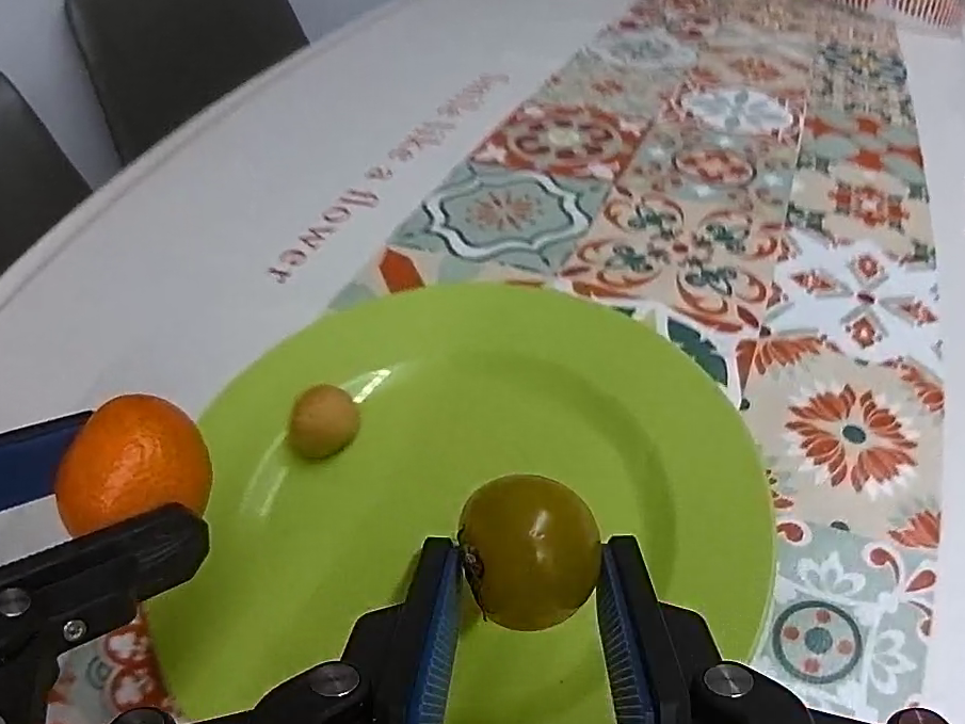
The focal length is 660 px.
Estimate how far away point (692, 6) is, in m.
0.62
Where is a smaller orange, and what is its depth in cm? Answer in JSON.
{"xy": [137, 460], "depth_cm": 12.4}
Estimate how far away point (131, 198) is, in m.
0.42
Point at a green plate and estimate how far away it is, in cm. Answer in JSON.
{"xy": [475, 382], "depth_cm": 26.7}
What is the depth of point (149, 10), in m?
0.76
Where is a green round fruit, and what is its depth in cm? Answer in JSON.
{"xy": [528, 536], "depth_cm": 10.9}
